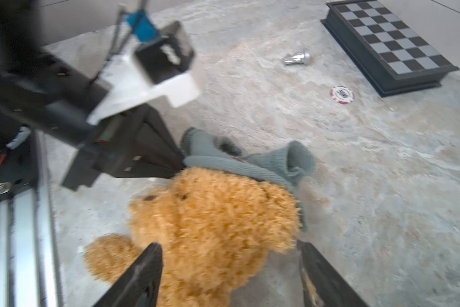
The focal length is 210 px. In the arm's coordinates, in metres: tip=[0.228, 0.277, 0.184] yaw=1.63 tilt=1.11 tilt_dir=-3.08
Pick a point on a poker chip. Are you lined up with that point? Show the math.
Poker chip: pixel (342, 94)
Spot straight below the gripper: (224, 273)
Error right in the image ≈ 0.217 m
Error up in the image ≈ 0.265 m
Image right, in the arm's axes = (cos(yaw), sin(yaw)) = (cos(1.63), sin(1.63)) = (-0.059, 0.998)
Image up, in the arm's axes = (-sin(yaw), cos(yaw)) = (-0.998, -0.059)
Move = error right × image right + error up × image up = 0.217 × (-0.059, 0.998) + 0.265 × (-0.998, -0.059) = (-0.277, 0.201) m
New position = tip + move = (0.228, 0.277) + (-0.277, 0.201) = (-0.049, 0.478) m
Distance to move = √((-0.277)² + 0.201²) = 0.342 m
Lined up (within 0.02 m)? 0.342 ≥ 0.02, so no
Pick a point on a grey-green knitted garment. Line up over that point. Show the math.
Grey-green knitted garment: pixel (283, 166)
Spot straight below the gripper: (224, 273)
Error right in the image ≈ 0.061 m
Error up in the image ≈ 0.090 m
Image right, in the arm's axes = (cos(yaw), sin(yaw)) = (cos(1.63), sin(1.63)) = (-0.059, 0.998)
Image up, in the arm's axes = (-sin(yaw), cos(yaw)) = (-0.998, -0.059)
Move = error right × image right + error up × image up = 0.061 × (-0.059, 0.998) + 0.090 × (-0.998, -0.059) = (-0.093, 0.056) m
New position = tip + move = (0.228, 0.277) + (-0.093, 0.056) = (0.135, 0.333) m
Distance to move = √((-0.093)² + 0.056²) = 0.109 m
Lined up before the move (within 0.02 m)? 0.109 ≥ 0.02, so no
